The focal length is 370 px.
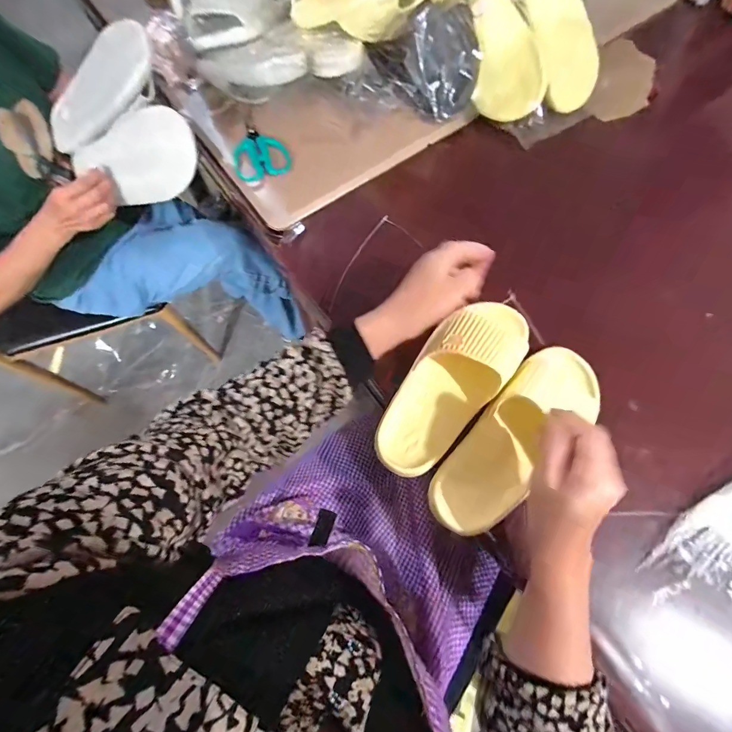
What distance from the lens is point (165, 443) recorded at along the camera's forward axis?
0.28 m

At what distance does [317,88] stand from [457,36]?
221mm

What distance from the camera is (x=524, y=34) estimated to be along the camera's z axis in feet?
1.82

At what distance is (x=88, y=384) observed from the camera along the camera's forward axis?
4.305 ft

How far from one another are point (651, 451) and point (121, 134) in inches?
33.08

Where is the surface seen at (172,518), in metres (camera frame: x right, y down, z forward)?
(-0.126, 0.099, 0.244)

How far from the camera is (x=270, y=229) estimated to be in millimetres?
588

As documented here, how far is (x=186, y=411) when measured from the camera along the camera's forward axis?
34.1 cm

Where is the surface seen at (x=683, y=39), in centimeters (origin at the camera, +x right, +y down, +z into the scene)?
(64.4, -66.2, 75.8)

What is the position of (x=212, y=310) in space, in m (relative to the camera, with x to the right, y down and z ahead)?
(-0.590, -0.216, 1.442)

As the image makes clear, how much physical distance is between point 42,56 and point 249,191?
44.4 centimetres

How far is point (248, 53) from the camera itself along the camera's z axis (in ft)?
1.80

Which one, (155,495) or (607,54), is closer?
(155,495)

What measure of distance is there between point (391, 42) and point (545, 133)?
0.27m

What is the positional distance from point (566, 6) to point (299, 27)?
0.43 meters

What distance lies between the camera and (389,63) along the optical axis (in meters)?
0.58

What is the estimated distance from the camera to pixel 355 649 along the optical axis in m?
0.26

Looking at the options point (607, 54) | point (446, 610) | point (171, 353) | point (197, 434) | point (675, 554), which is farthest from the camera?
point (171, 353)

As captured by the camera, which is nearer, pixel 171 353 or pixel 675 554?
pixel 675 554

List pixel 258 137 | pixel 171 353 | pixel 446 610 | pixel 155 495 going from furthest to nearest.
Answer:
1. pixel 171 353
2. pixel 258 137
3. pixel 446 610
4. pixel 155 495

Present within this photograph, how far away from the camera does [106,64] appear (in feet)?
1.71

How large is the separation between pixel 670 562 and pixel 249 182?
0.74 meters

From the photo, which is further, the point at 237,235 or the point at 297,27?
the point at 237,235
